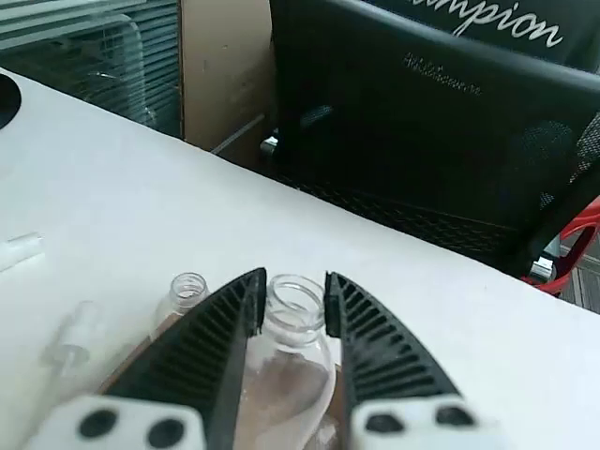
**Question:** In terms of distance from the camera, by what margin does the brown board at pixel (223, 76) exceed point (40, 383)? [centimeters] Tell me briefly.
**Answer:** By about 105.8 centimetres.

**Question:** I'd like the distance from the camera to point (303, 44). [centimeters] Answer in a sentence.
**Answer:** That's 54.5 centimetres.

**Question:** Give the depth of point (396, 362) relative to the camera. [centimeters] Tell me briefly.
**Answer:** About 9.4 centimetres.

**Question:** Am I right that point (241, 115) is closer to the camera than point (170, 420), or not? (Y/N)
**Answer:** N

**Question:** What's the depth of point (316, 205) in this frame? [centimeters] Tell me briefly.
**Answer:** 50.5 centimetres or so.

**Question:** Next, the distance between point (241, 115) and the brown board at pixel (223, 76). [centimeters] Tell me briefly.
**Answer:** About 21.0 centimetres, straight-line.

